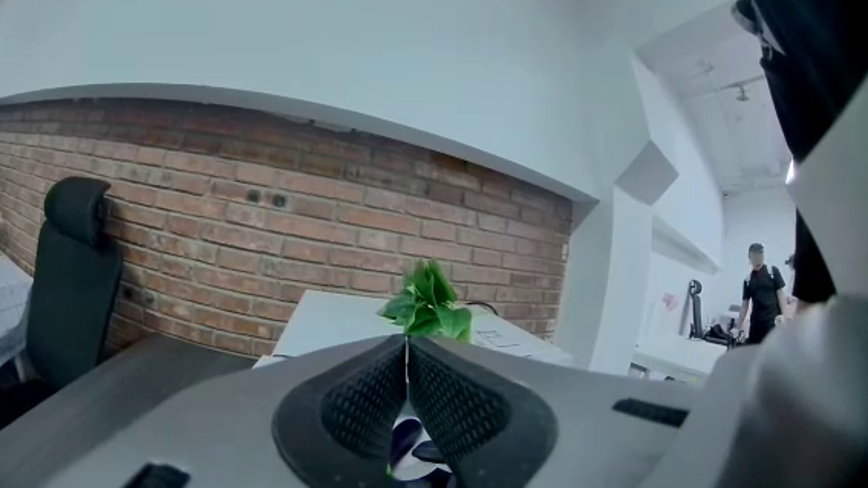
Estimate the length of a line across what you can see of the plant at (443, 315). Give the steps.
Real size ≈ 12.6 cm
Endpoints: (403, 284), (470, 337)
Apparent size = √((470 − 403)² + (337 − 284)²) = 85 px
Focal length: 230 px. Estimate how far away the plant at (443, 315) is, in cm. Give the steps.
Depth = focal length × real size / apparent size = 230 × 12.6 / 85 = 34.1 cm
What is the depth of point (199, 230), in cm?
49.2
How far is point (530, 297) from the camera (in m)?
0.793
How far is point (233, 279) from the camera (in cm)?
51.4
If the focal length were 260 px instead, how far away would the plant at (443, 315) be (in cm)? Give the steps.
Depth = focal length × real size / apparent size = 260 × 12.6 / 85 = 38.5 cm
